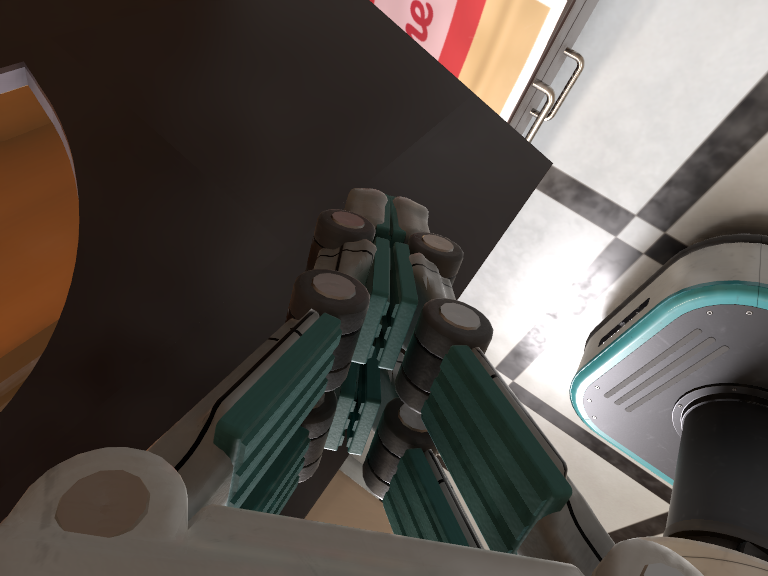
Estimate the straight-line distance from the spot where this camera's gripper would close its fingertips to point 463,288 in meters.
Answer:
0.086

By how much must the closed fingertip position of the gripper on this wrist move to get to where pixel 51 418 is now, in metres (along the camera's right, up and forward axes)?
(-0.086, -0.036, -0.015)

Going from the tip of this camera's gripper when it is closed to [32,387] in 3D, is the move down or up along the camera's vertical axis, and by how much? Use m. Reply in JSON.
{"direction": "down", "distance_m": 0.028}

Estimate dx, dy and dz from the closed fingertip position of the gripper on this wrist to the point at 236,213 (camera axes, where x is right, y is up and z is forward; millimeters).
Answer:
(-53, 28, 43)

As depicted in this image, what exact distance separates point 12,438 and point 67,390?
1.7cm

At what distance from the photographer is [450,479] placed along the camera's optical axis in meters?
1.827

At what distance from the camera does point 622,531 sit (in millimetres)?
1464

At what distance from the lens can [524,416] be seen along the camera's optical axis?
7.8 cm

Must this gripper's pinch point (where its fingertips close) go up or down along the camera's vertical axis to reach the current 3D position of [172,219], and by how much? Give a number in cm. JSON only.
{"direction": "up", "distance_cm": 2.4}

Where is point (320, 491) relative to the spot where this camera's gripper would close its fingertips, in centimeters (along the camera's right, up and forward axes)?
(-1.6, -6.5, 0.6)

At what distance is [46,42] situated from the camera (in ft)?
0.630

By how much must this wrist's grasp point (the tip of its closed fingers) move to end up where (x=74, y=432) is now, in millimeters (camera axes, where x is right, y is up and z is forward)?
(-81, -40, -14)

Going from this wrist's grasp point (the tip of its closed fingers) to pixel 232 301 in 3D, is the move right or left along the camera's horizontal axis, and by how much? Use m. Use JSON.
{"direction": "left", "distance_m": 0.049}

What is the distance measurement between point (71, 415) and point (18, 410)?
0.49 inches

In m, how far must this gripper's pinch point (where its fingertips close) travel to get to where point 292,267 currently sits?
0.053

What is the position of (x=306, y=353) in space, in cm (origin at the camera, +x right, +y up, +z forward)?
(-1.2, -1.0, 7.6)

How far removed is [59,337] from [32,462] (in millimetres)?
35

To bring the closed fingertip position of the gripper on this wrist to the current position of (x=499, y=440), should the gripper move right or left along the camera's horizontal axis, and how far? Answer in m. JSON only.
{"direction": "right", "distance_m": 0.022}

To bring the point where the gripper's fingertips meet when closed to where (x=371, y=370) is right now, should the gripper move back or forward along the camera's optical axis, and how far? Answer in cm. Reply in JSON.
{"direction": "back", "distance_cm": 2.7}

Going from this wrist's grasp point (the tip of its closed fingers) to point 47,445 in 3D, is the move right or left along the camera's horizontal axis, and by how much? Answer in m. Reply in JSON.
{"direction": "left", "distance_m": 0.085}
